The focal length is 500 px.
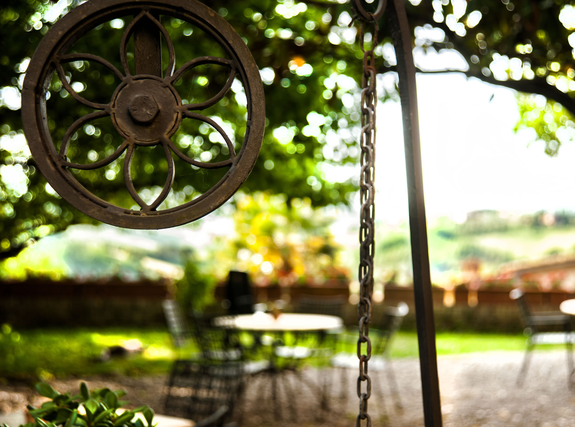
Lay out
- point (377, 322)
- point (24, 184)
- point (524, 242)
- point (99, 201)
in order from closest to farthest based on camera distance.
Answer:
point (99, 201) < point (24, 184) < point (377, 322) < point (524, 242)

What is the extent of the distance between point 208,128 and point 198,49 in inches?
57.2

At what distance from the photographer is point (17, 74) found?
12.4 ft

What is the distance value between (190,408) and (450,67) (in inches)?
113

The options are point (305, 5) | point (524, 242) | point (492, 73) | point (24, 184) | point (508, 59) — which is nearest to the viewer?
point (492, 73)

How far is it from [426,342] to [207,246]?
1625cm

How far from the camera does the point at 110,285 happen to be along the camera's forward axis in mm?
10297

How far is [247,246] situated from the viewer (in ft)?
47.1

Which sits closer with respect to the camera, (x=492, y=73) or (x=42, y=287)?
(x=492, y=73)

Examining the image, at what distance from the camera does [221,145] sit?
5086 millimetres

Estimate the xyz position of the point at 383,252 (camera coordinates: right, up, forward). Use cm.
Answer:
(419, -171, 2194)

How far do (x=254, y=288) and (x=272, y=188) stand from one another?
4321 mm

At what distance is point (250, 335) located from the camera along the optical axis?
9.30 metres

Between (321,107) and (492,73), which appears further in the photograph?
(321,107)

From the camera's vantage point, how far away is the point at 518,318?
9445mm

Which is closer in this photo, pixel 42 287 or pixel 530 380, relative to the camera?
pixel 530 380

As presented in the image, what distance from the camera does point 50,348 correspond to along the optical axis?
760cm

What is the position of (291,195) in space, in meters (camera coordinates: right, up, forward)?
(0.06, 0.24, 6.71)

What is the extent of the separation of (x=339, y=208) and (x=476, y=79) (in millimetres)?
4343

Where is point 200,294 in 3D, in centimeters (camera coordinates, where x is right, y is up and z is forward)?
(-155, -144, 896)

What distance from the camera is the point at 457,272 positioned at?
1271 centimetres

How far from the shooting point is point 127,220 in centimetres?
125

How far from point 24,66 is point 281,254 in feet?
32.3
